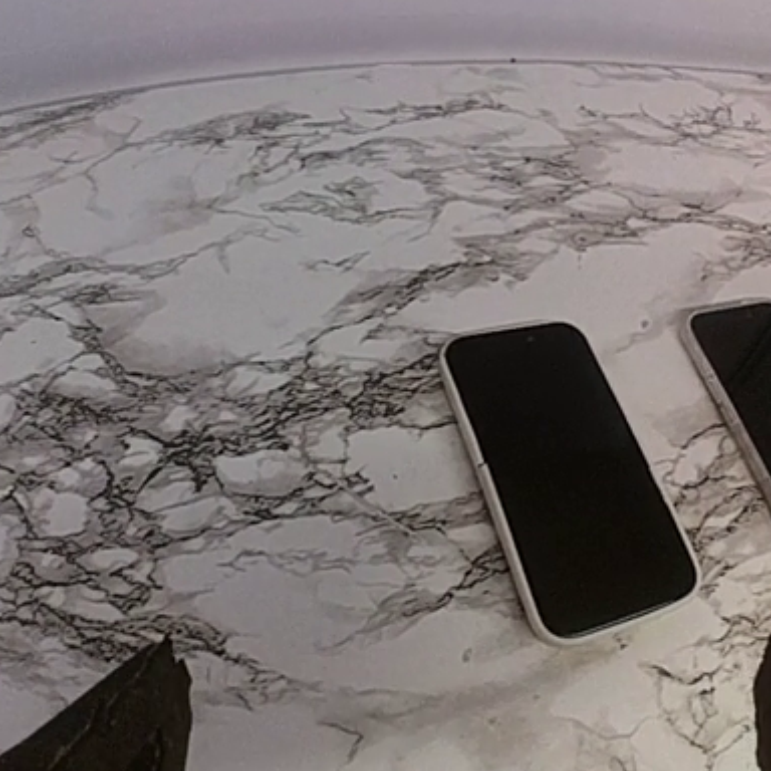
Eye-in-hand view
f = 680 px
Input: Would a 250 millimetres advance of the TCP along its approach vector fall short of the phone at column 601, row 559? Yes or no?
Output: No.
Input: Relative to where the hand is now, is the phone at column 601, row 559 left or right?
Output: right
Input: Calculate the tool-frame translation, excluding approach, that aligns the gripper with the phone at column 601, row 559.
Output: Right: 54 millimetres; down: 102 millimetres.
